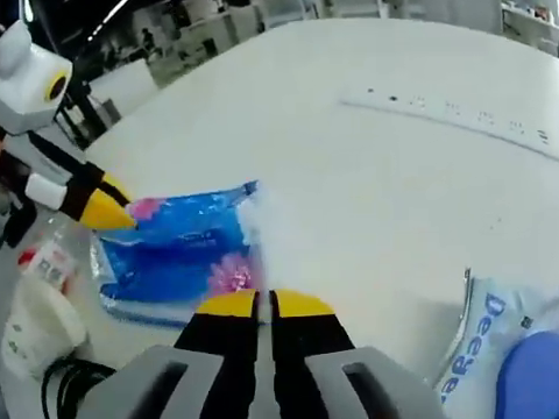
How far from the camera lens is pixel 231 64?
47.9 centimetres

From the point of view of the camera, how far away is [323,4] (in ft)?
6.719

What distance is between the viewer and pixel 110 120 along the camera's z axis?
4.691ft

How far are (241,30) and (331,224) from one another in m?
3.560

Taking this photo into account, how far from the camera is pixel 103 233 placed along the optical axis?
153mm

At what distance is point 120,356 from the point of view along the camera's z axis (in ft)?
0.400

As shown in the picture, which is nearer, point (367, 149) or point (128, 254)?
point (128, 254)

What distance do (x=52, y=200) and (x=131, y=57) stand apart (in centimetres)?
541.9

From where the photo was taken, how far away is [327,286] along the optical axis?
0.135 m

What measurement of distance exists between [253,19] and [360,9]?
5.176ft

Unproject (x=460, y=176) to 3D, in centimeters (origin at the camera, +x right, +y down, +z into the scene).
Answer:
(14.2, -2.0, 15.4)

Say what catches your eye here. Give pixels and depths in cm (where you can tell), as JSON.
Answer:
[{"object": "cable", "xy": [66, 378]}, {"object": "white bag", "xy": [32, 321]}, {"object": "power strip", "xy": [455, 116], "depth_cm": 19.5}, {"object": "tissue pack", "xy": [177, 251], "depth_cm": 14.1}, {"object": "plastic bottle", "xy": [48, 255]}]

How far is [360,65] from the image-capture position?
12.47 inches

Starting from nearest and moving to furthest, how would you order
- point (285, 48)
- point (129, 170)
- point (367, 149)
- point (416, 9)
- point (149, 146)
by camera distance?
point (367, 149) → point (129, 170) → point (149, 146) → point (285, 48) → point (416, 9)

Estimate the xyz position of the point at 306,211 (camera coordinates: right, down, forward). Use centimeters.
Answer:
(1.9, 0.1, 17.2)

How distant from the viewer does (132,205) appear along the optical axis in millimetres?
199

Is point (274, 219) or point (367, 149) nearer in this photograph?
point (274, 219)

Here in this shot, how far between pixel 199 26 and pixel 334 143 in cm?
454.4
